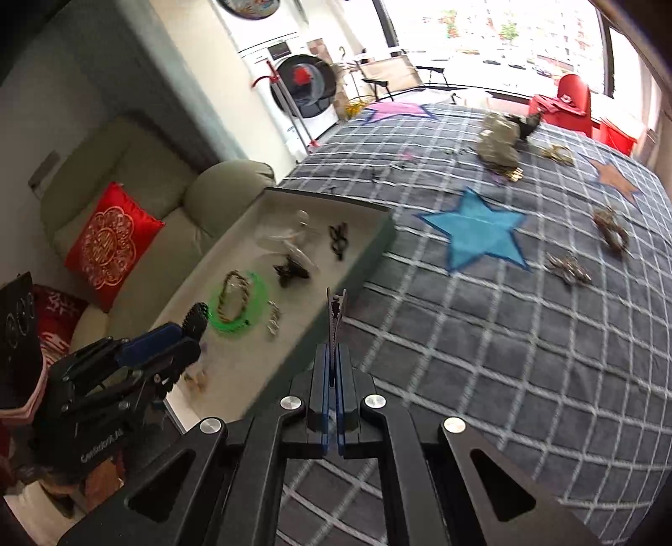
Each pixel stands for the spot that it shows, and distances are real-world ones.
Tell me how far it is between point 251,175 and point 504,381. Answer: 67.0 cm.
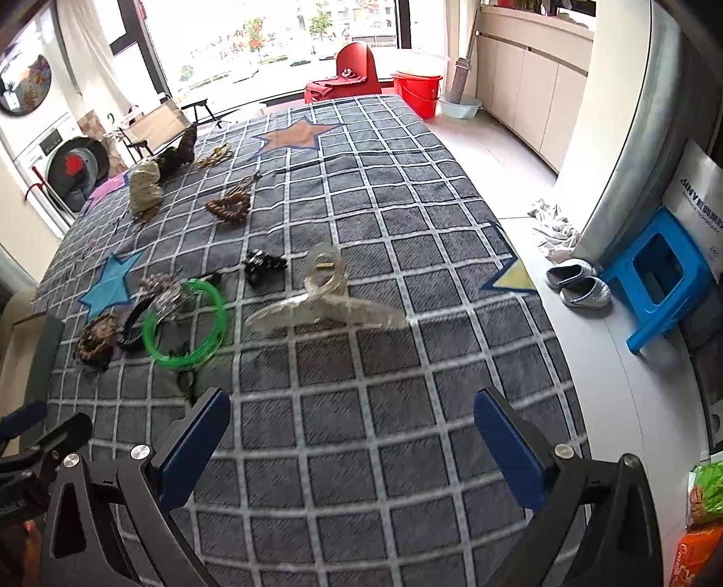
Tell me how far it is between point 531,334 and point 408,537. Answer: 15.8 cm.
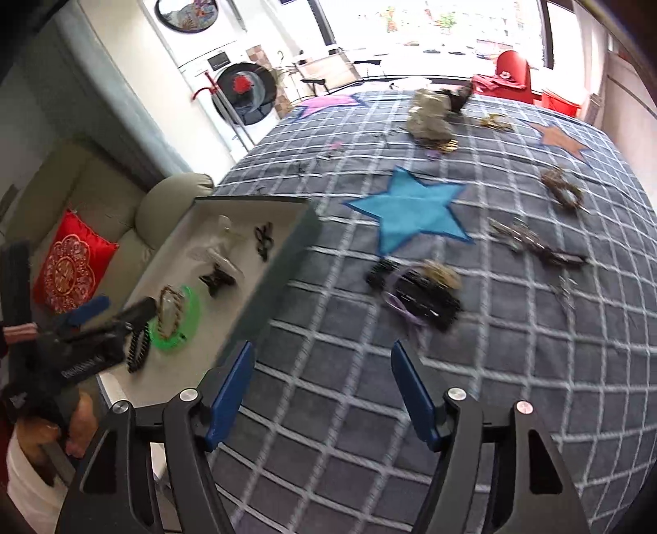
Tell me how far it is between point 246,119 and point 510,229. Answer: 184.5 cm.
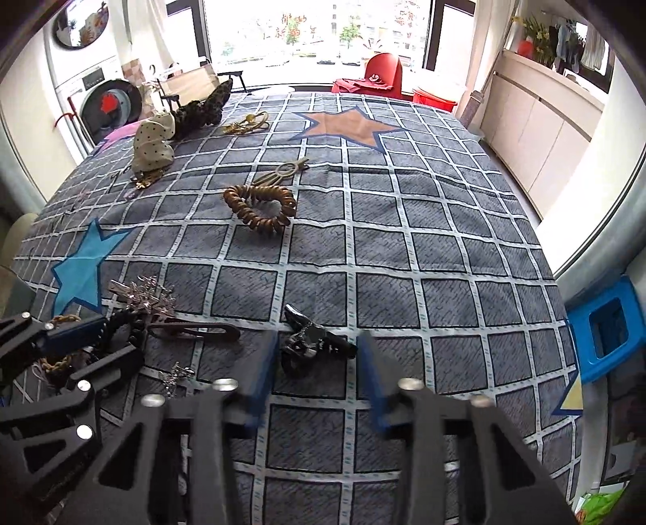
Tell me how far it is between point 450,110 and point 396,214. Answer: 172.7 cm.
